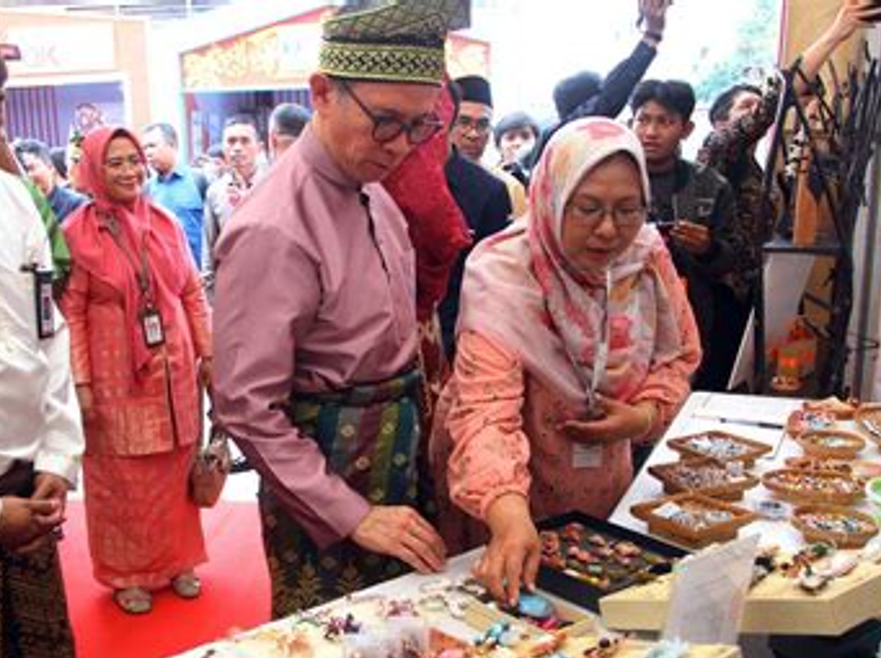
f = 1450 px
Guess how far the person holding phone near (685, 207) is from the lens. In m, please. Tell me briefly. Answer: In this image, the depth of the person holding phone near (685, 207) is roughly 3.88 meters.
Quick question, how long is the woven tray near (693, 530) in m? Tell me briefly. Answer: The true length of the woven tray near (693, 530), not its pixel size, is 0.20 meters.
